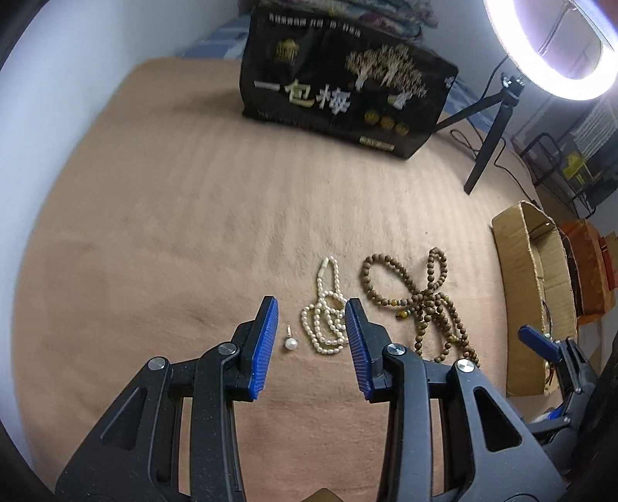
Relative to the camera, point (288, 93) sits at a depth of 23.0 cm.
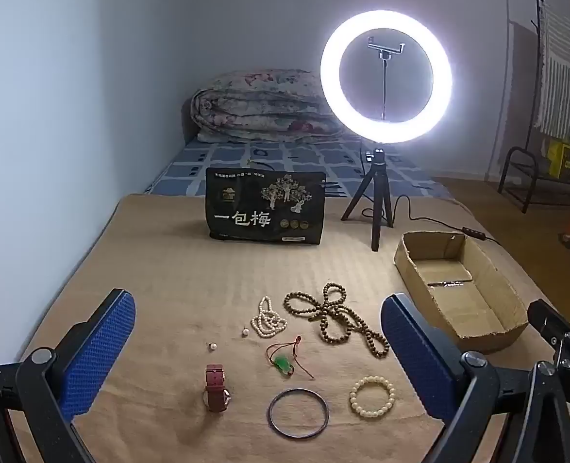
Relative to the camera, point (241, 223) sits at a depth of 59.3 cm.
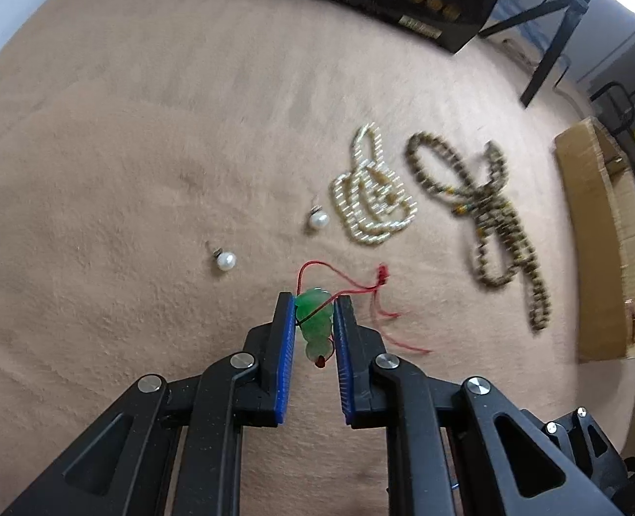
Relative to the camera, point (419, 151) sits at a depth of 19.3 cm.
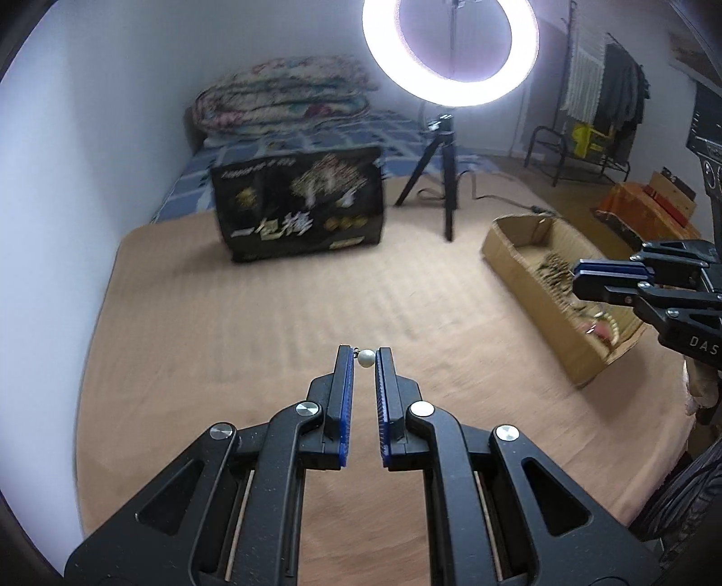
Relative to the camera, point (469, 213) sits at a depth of 50.8 cm.
